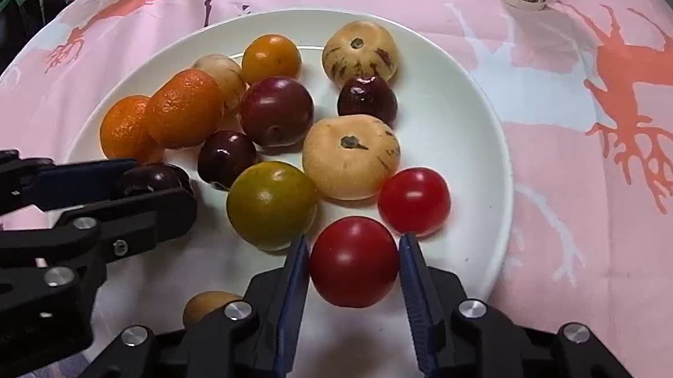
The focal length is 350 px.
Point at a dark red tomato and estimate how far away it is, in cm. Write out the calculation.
Pixel: (355, 254)
Opposite edges: (353, 216), (353, 307)
Span in the image = 307 − 216 = 91 px
Actual span ≈ 3.2 cm
Depth = focal length × actual span / span in the image = 350 × 3.2 / 91 = 12.3 cm
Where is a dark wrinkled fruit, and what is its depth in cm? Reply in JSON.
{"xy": [228, 151], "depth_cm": 17.0}
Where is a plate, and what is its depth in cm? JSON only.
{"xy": [355, 363], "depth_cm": 12.4}
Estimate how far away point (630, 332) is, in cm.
11.5
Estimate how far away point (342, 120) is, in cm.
17.0
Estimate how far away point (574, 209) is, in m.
0.162
